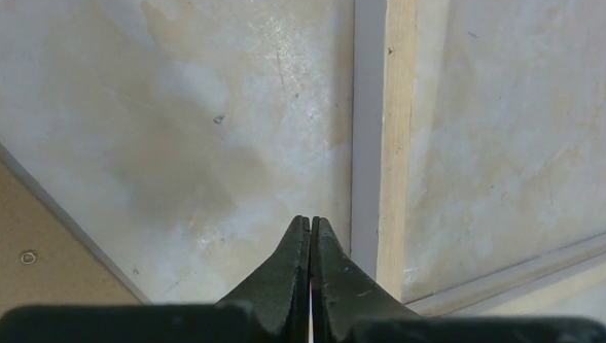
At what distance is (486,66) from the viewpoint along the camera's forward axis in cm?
21.9

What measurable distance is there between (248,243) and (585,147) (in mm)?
226

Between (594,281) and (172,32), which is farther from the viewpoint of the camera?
(594,281)

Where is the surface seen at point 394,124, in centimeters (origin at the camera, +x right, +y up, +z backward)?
(3.7, 1.9, -17.8)

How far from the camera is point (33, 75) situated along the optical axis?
13.5 centimetres

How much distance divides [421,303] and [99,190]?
0.557 ft

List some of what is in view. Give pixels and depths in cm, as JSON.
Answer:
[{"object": "frame rail", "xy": [387, 105], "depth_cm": 17.3}]

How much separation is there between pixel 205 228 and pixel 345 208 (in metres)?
0.06

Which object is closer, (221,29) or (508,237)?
(221,29)

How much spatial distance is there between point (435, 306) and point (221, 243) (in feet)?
0.43

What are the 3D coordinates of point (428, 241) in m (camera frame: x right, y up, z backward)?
(0.066, -0.037, -0.232)

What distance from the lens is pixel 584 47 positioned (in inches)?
9.87

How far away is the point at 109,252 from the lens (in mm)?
160

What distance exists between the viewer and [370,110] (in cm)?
18.0

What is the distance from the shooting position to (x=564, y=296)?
29.5cm

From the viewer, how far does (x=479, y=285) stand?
0.26m

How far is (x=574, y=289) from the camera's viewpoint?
0.30 meters

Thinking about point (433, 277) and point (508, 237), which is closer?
point (433, 277)
